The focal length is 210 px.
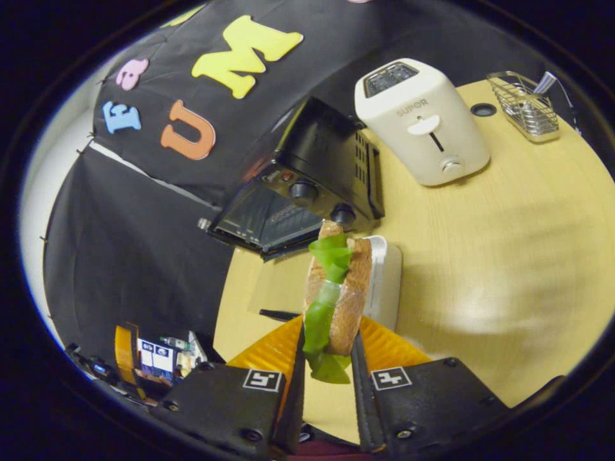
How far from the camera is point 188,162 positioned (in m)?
0.861

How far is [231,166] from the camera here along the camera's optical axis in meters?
0.845

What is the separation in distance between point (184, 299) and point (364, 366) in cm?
146.0

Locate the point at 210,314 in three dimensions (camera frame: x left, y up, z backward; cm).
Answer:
(67.5, -63.7, -118.7)

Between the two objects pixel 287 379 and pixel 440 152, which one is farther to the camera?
pixel 440 152

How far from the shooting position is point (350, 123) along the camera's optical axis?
33.6 cm

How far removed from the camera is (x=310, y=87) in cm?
47.0

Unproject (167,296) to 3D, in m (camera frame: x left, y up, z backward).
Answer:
(0.967, -0.501, -1.100)

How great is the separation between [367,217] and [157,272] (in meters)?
1.460

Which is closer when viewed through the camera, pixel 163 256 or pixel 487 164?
pixel 487 164

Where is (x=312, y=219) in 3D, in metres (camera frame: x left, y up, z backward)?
(-0.011, 0.024, -0.407)

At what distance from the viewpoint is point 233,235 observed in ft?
1.552

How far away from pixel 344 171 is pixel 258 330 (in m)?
0.456

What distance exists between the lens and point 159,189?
1090 millimetres

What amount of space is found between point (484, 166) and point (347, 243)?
0.890ft

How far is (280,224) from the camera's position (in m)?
0.510

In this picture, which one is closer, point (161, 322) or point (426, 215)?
point (426, 215)

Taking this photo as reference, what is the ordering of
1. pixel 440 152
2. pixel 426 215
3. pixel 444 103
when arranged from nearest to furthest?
pixel 444 103
pixel 440 152
pixel 426 215

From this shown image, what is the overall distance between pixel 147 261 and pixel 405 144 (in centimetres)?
158.6

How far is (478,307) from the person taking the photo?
0.481 ft

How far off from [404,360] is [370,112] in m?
0.238

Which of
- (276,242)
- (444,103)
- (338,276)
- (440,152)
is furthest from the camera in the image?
(276,242)

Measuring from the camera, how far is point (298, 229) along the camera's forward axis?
0.430 metres
